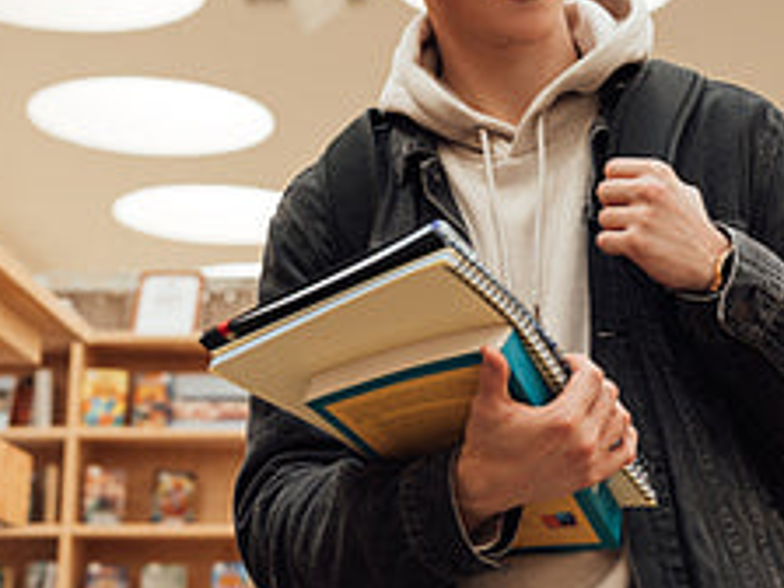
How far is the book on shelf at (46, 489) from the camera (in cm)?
726.6
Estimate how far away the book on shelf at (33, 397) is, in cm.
744.5
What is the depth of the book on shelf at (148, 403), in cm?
734.8
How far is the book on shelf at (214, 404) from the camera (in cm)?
740.2
